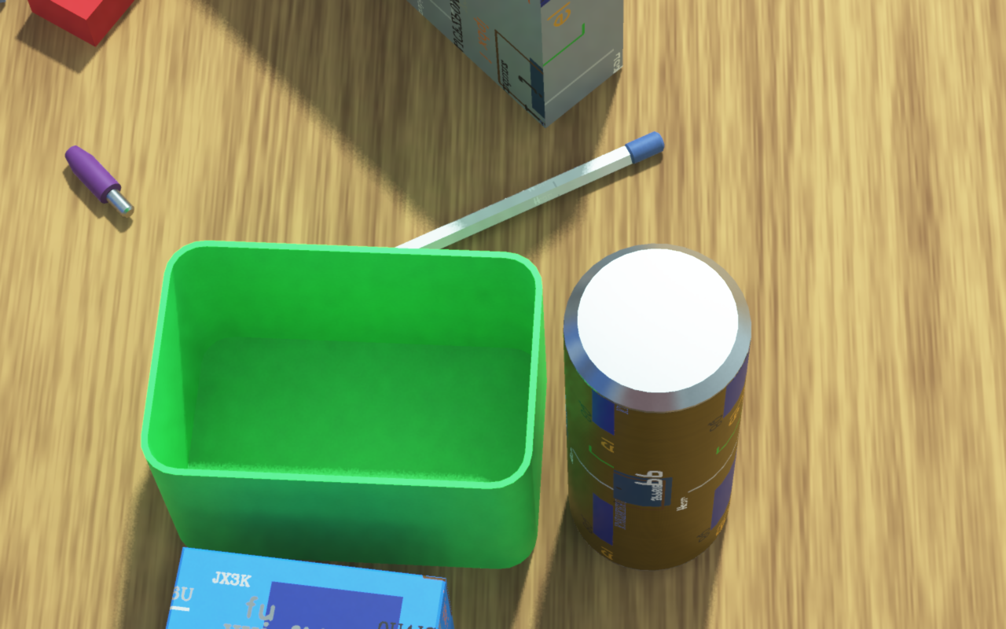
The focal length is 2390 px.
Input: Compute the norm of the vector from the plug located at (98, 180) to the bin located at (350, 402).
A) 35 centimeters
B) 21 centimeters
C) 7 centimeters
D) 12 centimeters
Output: D
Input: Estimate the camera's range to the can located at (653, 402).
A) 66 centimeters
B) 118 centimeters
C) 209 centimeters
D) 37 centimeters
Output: A
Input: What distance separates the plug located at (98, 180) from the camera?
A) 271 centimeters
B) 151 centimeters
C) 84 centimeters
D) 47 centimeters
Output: C
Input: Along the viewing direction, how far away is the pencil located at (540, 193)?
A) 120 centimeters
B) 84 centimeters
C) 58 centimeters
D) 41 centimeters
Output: B
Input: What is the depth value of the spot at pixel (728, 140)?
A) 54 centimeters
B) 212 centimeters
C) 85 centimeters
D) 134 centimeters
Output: C
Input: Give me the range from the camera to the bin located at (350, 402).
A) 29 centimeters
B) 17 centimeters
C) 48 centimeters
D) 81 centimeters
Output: D
